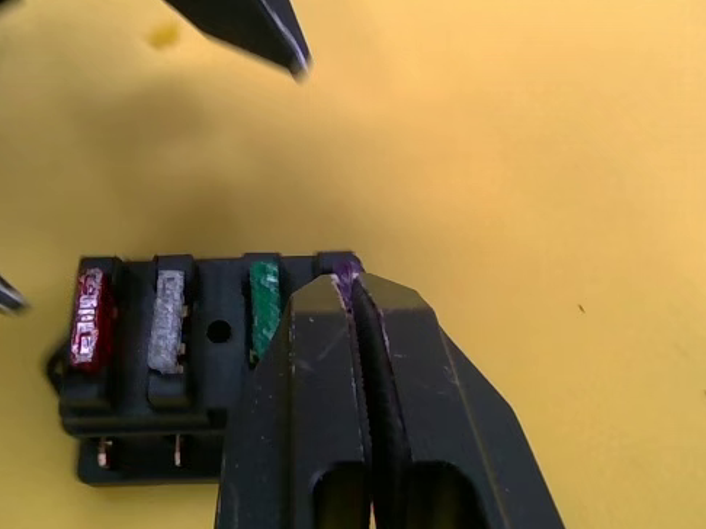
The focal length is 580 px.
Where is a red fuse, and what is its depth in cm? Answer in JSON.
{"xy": [90, 337], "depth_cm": 11.9}
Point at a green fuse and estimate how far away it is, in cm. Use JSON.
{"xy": [265, 275], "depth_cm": 13.0}
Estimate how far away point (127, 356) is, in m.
0.125
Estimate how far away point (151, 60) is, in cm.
17.2
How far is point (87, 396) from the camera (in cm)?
11.6
